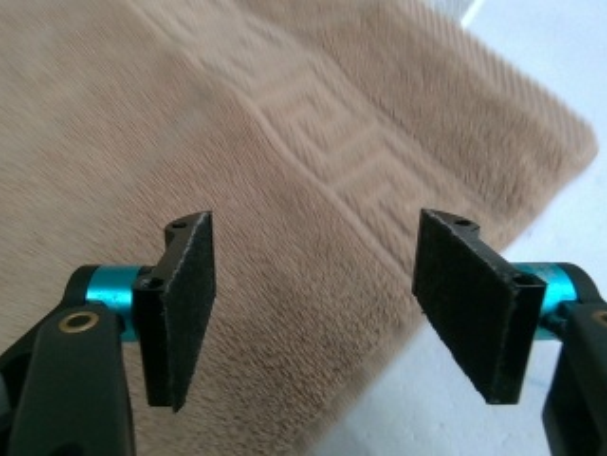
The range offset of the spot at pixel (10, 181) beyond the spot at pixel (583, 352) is 3.3 inches.
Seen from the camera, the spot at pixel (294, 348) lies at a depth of 4.9 inches.
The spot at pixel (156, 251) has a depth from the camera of 5.4 inches.
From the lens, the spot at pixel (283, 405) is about 4.6 inches away.
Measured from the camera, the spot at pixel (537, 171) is 6.3 inches away.
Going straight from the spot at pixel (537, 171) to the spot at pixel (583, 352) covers 4.4 inches.
